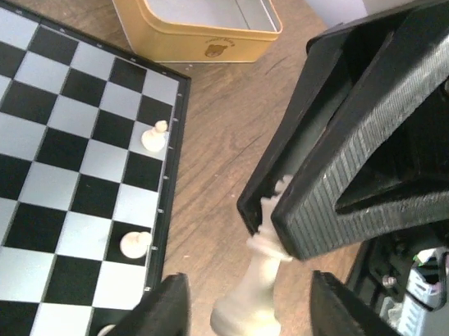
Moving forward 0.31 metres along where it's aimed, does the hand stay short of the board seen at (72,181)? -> nope
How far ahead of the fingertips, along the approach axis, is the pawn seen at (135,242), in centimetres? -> 12.7
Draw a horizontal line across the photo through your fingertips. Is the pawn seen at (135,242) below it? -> nope
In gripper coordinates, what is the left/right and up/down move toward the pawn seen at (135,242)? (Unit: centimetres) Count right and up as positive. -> (-8.5, -7.7)
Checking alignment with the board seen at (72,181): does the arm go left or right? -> left
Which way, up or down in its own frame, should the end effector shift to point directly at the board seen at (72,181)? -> down
